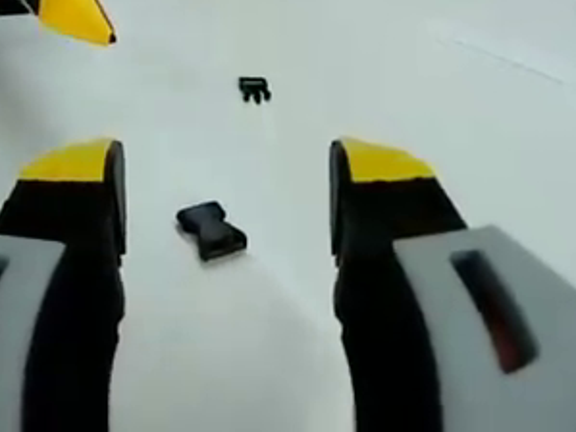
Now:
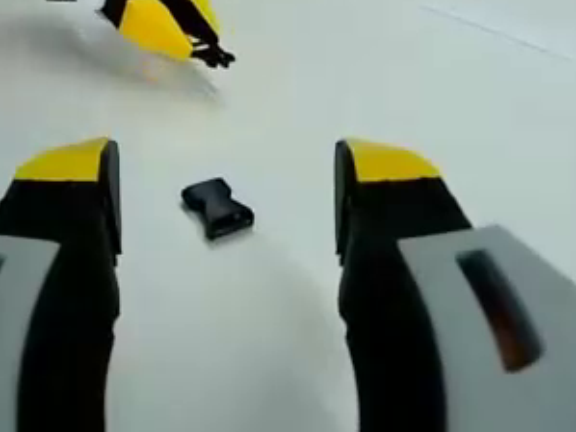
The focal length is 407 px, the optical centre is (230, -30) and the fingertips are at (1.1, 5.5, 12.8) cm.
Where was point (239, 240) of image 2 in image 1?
[233, 262]
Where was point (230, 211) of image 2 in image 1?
[223, 234]
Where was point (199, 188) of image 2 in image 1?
[194, 210]
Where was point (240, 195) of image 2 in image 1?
[232, 219]
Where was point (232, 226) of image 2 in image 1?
[225, 249]
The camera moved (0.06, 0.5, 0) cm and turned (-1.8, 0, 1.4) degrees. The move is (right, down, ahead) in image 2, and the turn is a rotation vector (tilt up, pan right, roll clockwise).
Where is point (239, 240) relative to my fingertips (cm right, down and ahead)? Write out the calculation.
Same point in image 1: (233, 262)
Lens distortion: too large to triangulate
Estimated depth ≈ 14.2 cm
Right of the camera ≈ 0.4 cm
Down from the camera ≈ 11.2 cm
From the fingertips = (right, down, depth) − fingertips = (0.4, 11.2, 14.2) − (1.1, 5.5, 12.8) = (-0.7, 5.7, 1.4) cm
Between the fingers? no
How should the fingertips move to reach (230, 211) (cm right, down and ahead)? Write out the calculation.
Same point in image 1: (223, 234)
Lens distortion: too large to triangulate
Estimated depth ≈ 14.6 cm
Right of the camera ≈ 0.0 cm
Down from the camera ≈ 9.9 cm
From the fingertips = (right, down, depth) − fingertips = (0.0, 9.9, 14.6) − (1.1, 5.5, 12.8) = (-1.1, 4.4, 1.8) cm
Between the fingers? no
